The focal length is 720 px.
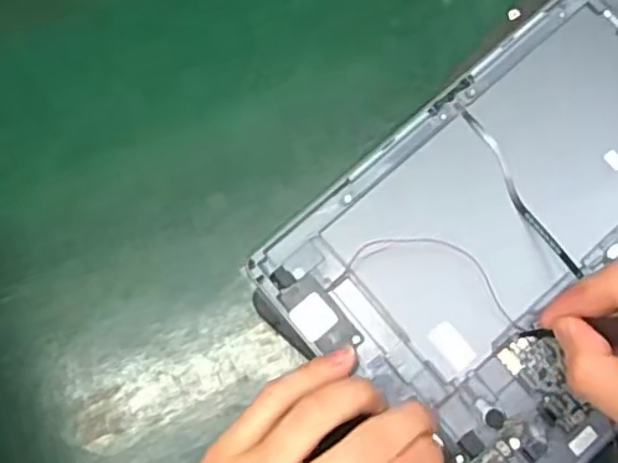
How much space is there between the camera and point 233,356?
0.356m

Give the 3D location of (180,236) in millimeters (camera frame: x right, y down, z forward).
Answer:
(-61, 2, 368)

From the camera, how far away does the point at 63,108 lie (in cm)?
38.7

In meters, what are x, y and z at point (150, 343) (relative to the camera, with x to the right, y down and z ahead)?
(-0.073, 0.052, 0.361)

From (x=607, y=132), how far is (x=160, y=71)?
23.0cm

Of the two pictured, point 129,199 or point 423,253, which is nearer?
point 423,253

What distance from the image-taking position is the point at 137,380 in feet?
1.182

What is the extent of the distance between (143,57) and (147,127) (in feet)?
0.128

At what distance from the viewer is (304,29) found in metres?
0.378

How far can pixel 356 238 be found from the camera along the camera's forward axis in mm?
335

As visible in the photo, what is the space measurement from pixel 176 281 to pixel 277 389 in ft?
0.292

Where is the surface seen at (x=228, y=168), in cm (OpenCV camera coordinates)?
(-3.9, -3.2, 37.0)

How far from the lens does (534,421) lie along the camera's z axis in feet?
1.015

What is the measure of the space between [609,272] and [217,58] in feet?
0.738

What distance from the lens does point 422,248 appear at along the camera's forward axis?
1.083 ft

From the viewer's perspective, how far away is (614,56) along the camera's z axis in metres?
0.336

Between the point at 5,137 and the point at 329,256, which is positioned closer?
the point at 329,256

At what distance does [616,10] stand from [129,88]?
0.828ft

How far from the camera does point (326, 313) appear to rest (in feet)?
1.081

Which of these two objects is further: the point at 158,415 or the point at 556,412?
the point at 158,415

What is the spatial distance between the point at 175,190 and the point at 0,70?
11.2cm
